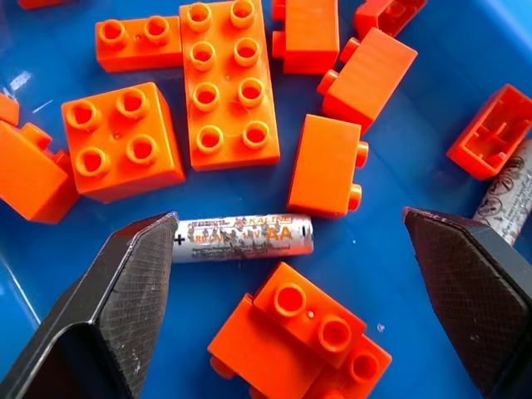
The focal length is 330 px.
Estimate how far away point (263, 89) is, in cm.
11.3
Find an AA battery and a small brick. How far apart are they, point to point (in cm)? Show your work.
AA battery: at (243, 238), depth ~ 10.8 cm
Small brick: at (328, 166), depth ~ 10.9 cm
Offset across the image ~ 3.7 cm
Depth offset = 10.9 - 10.8 = 0.1 cm
Straight-line distance = sqrt(offset across the image**2 + depth offset**2) = sqrt(3.7**2 + 0.1**2) = 3.7 cm
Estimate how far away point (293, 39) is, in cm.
11.5
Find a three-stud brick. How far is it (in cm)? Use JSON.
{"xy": [303, 337], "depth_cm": 9.5}
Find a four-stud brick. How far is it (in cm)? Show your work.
Position in the image: (121, 141)
Edges: (108, 92), (134, 194)
Apparent span = sqrt((134 - 108)**2 + (194 - 92)**2) = 105 px
Actual span ~ 3.5 cm
Distance = focal length * actual span / apparent span = 330 * 3.5 / 105 = 11.0 cm
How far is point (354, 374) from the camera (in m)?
0.099
